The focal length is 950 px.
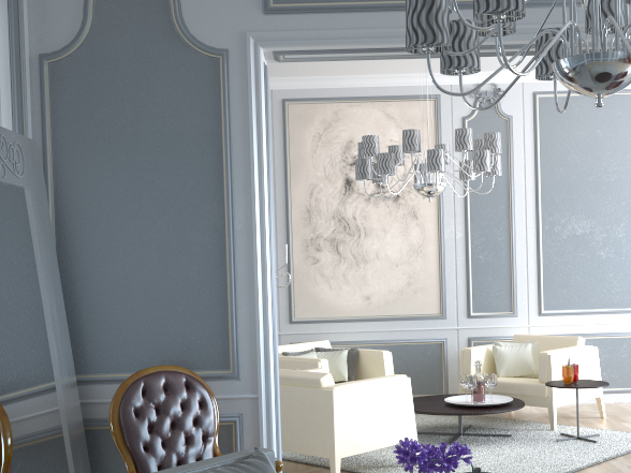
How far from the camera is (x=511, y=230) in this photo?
7.81 m

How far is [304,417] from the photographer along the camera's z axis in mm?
5308

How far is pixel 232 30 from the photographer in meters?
4.21

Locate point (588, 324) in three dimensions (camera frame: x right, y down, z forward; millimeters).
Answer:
(2256, 727, 7780)

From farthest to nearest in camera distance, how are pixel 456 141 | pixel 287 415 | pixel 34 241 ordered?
pixel 456 141 > pixel 287 415 > pixel 34 241

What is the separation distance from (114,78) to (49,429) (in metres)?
1.54

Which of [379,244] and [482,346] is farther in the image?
[379,244]

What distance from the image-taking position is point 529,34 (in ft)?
13.8

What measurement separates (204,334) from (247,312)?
8.3 inches

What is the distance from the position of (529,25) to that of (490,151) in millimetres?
2119

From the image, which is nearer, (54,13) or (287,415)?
(54,13)

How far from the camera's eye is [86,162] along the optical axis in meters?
4.20

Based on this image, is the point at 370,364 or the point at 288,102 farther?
the point at 288,102

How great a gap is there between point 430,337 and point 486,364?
2.22 feet

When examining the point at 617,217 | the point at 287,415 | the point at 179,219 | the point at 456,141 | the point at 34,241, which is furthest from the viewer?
the point at 617,217

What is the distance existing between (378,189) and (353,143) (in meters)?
0.43

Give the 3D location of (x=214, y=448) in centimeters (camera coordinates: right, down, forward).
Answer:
(-43, 90, 401)

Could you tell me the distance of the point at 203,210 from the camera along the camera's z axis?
4189mm

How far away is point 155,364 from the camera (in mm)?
4174

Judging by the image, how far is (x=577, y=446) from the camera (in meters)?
5.99

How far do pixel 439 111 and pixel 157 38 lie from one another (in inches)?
158

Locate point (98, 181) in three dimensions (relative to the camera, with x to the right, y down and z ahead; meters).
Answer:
(-0.95, -0.24, 4.20)

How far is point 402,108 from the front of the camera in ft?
25.7
